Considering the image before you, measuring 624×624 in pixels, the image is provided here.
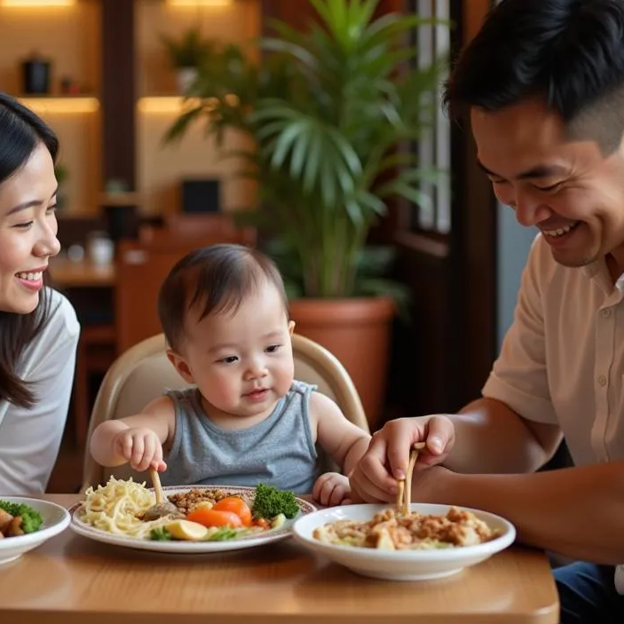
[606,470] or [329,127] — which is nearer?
[606,470]

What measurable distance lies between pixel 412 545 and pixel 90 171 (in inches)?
249

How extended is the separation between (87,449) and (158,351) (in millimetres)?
250

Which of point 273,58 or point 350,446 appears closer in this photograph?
point 350,446

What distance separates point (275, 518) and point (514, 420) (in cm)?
55

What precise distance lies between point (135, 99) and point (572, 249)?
5841mm

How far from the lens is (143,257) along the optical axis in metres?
5.21

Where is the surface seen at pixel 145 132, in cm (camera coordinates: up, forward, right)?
(108, 736, -100)

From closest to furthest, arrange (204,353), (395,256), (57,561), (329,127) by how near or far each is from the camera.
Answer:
(57,561), (204,353), (329,127), (395,256)

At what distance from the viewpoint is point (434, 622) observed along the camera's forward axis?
1.25 meters

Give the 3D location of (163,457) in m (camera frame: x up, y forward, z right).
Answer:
(-0.22, 1.91, -0.23)

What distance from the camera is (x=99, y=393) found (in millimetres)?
2141

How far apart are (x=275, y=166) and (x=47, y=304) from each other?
9.48ft

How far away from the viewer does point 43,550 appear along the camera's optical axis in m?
1.49

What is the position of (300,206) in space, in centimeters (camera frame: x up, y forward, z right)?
(44, 515, -5)

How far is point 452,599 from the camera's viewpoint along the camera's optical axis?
4.26ft

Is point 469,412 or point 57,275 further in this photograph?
point 57,275

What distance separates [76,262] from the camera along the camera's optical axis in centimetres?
653

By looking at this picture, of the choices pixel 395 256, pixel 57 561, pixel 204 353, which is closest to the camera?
pixel 57 561

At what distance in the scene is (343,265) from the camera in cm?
528

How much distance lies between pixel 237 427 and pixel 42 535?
0.56m

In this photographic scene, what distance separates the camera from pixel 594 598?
6.10ft

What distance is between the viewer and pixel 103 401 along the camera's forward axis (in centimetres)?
211
